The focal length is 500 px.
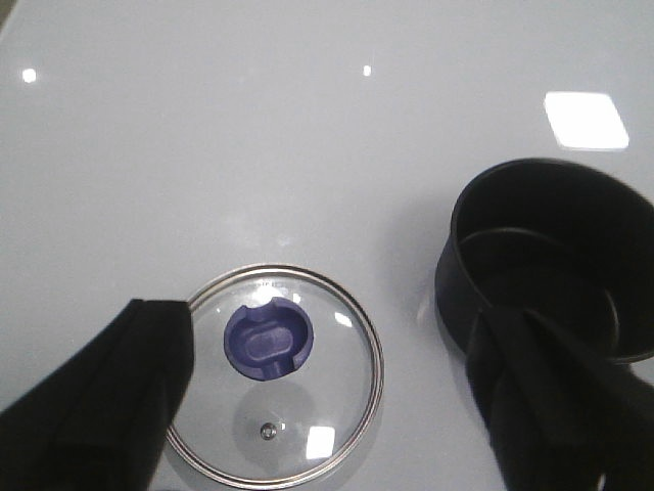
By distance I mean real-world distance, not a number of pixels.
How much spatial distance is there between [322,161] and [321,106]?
8.2cm

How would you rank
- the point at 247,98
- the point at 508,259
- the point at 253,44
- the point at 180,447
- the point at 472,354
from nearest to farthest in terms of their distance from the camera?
the point at 472,354
the point at 180,447
the point at 508,259
the point at 247,98
the point at 253,44

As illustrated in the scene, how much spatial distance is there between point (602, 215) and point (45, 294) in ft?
1.489

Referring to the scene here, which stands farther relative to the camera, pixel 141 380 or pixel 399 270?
pixel 399 270

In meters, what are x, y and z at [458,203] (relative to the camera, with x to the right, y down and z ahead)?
(0.096, -0.014, 0.369)

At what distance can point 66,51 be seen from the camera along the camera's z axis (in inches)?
23.38

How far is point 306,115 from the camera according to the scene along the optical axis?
554 mm

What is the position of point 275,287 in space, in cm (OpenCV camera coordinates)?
(-4.4, 5.5, 42.3)

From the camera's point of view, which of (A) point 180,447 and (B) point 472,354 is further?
(A) point 180,447

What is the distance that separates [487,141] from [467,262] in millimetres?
167

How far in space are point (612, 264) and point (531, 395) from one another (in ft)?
1.278

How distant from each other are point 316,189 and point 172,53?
26.8cm

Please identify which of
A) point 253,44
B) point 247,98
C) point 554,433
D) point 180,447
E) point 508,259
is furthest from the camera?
point 253,44

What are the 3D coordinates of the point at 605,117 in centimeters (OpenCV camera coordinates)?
(31.7, -12.1, 57.8)

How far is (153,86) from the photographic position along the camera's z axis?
567 millimetres

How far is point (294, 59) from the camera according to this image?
0.611 m

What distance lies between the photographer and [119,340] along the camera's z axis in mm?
91

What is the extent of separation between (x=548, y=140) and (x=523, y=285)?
0.199 meters

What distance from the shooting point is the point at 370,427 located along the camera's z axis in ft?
1.190

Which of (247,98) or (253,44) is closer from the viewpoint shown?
(247,98)

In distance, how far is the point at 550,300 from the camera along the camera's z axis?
0.424 m

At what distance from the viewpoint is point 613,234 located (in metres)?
0.405

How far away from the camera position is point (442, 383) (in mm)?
383
